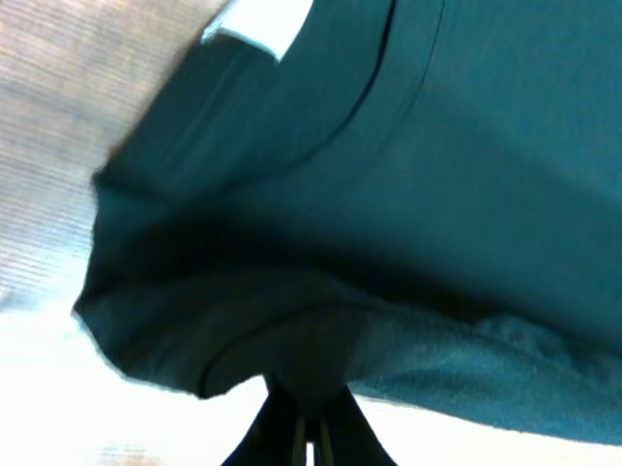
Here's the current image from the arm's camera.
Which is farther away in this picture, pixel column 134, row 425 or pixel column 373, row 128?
pixel column 134, row 425
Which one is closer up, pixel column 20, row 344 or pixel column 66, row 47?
pixel column 66, row 47
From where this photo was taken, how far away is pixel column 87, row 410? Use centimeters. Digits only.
21.2
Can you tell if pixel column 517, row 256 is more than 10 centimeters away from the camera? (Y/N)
Y
